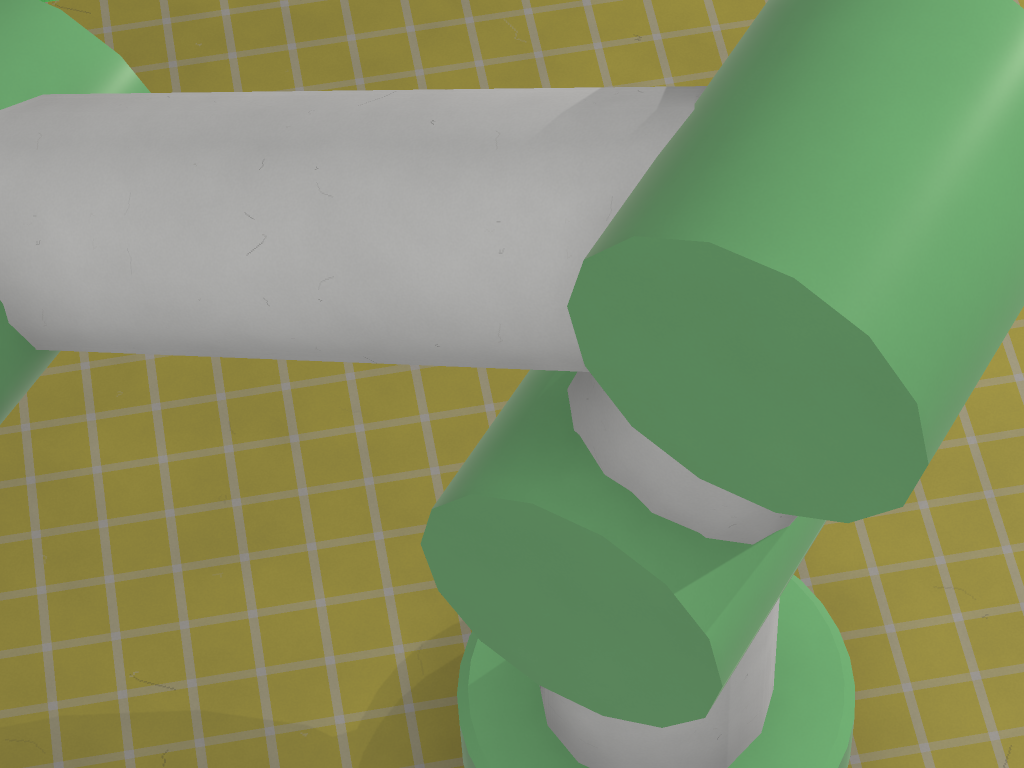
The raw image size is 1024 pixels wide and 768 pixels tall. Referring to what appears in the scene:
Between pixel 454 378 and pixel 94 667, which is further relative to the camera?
pixel 454 378

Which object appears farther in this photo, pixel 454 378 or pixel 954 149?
pixel 454 378

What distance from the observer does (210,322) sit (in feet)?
3.04

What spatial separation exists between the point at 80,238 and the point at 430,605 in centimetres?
27.7

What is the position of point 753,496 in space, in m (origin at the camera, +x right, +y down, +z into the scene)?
(0.067, 0.031, 0.863)

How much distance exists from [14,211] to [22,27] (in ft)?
0.25

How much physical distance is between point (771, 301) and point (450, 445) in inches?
16.78

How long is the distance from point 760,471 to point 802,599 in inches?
10.74

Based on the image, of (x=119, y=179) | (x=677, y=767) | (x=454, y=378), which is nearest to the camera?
(x=119, y=179)

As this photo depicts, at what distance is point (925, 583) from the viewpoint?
116.1 centimetres

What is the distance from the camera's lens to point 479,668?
1.10 m

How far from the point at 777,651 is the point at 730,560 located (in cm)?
17.0

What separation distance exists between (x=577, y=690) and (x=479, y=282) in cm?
18.7

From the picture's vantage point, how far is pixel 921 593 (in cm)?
115.8

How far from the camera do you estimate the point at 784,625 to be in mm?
1111

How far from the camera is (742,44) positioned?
0.86m

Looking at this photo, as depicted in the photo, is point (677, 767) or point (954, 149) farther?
point (677, 767)

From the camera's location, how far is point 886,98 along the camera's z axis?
0.81 metres

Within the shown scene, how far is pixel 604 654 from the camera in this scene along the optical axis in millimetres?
975

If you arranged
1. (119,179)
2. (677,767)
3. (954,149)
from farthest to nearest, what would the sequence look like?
(677,767), (119,179), (954,149)

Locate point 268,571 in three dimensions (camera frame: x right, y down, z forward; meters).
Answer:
(-0.091, 0.070, 1.174)

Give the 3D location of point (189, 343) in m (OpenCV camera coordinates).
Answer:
(-0.097, -0.012, 0.944)

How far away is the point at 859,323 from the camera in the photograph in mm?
781
